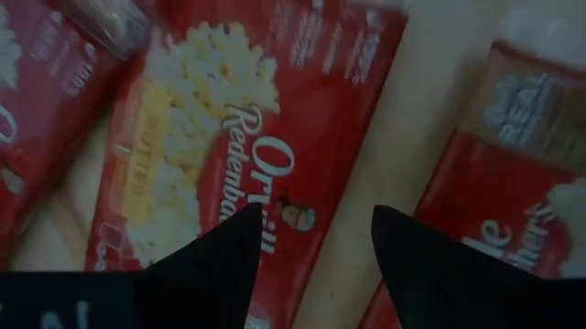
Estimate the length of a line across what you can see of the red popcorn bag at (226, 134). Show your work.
Real span ≈ 9.8 cm
Edge pixels: (119, 95), (346, 179)
Apparent span = √((346 - 119)² + (179 - 95)²) = 242 px
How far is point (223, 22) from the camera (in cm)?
10.6
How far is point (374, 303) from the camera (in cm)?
11.7
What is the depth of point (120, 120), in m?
0.123
